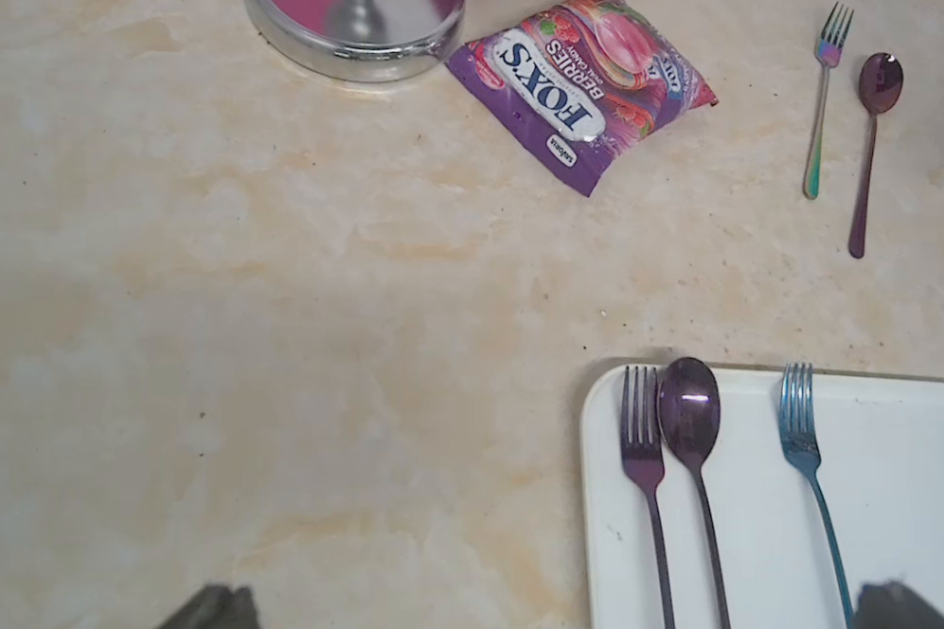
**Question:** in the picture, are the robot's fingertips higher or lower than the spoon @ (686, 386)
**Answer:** The robot's fingertips are lower in the picture.

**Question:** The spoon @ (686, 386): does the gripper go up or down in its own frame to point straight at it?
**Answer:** In the tool frame, the vertical direction toward the spoon @ (686, 386) is down.

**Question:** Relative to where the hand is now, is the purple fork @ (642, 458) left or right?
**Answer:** Easy: right.

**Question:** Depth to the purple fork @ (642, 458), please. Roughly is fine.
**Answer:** It's roughly 33 centimetres from the lens.

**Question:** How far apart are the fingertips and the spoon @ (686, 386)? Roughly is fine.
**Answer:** Roughly 26 centimetres.

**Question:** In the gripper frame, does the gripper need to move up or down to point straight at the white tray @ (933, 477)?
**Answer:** To aim directly at the white tray @ (933, 477), the end effector must shift, in its own frame, down.

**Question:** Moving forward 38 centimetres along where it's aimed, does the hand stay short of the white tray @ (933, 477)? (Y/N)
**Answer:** N.

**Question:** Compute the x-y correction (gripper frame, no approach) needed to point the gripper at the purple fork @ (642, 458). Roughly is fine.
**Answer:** Move the gripper 6 centimetres right and 16 centimetres down.

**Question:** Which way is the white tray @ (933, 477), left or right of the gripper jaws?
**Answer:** Right for the white tray @ (933, 477).

